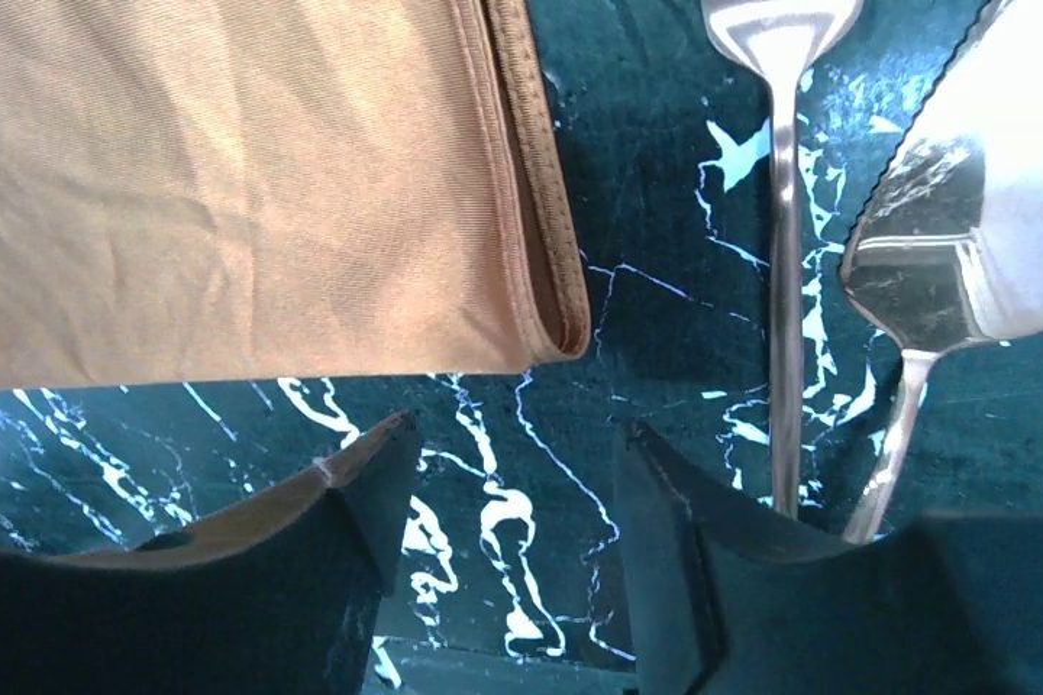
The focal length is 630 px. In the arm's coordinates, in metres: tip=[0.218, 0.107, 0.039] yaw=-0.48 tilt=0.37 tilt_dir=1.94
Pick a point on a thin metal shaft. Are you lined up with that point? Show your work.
Thin metal shaft: pixel (919, 361)
Spot straight below the gripper: (534, 375)
Gap right in the picture ~ 0.089 m
Gap up in the picture ~ 0.017 m
Picture right, in the arm's axes = (cos(yaw), sin(yaw)) = (cos(-0.48), sin(-0.48)) = (0.887, -0.462)
Picture up, in the arm's axes = (-sin(yaw), cos(yaw)) = (0.462, 0.887)
Move = gap right * picture right + gap up * picture up = 0.089 * (0.887, -0.462) + 0.017 * (0.462, 0.887) = (0.087, -0.026) m
New position = tip + move = (0.218, 0.107) + (0.087, -0.026) = (0.305, 0.081) m
Distance to move = sqrt(0.087**2 + (-0.026)**2) = 0.091 m
Lined up (within 0.02 m)? 0.091 >= 0.02, so no
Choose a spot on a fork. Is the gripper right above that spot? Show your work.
Fork: pixel (774, 35)
Spot straight below the gripper: (534, 375)
Gap right in the picture ~ 0.044 m
Gap up in the picture ~ 0.083 m
Picture right, in the arm's axes = (cos(yaw), sin(yaw)) = (cos(-0.48), sin(-0.48)) = (0.887, -0.462)
Picture up, in the arm's axes = (-sin(yaw), cos(yaw)) = (0.462, 0.887)
Move = gap right * picture right + gap up * picture up = 0.044 * (0.887, -0.462) + 0.083 * (0.462, 0.887) = (0.077, 0.053) m
New position = tip + move = (0.218, 0.107) + (0.077, 0.053) = (0.295, 0.160) m
Distance to move = sqrt(0.077**2 + 0.053**2) = 0.093 m
Lined up (within 0.02 m)? 0.093 >= 0.02, so no
